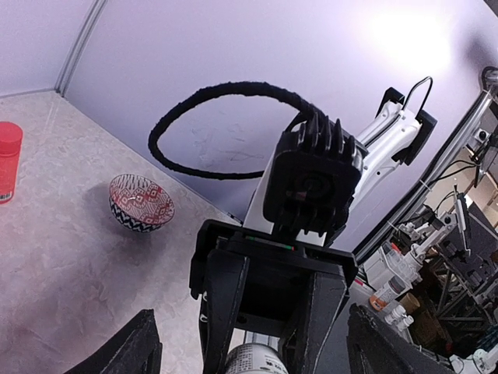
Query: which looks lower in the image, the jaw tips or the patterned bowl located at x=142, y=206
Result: the jaw tips
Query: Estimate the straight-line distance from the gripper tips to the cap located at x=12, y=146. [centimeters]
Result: about 35.2 centimeters
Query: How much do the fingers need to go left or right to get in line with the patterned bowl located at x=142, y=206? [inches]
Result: 7.6 inches to the left
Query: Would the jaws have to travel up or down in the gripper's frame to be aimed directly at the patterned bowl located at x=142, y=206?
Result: down
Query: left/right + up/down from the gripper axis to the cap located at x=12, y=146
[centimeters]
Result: 29.7 centimeters to the left, 2.3 centimeters up
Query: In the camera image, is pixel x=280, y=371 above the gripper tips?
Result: no
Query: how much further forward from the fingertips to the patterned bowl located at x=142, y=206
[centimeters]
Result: about 34.5 centimeters
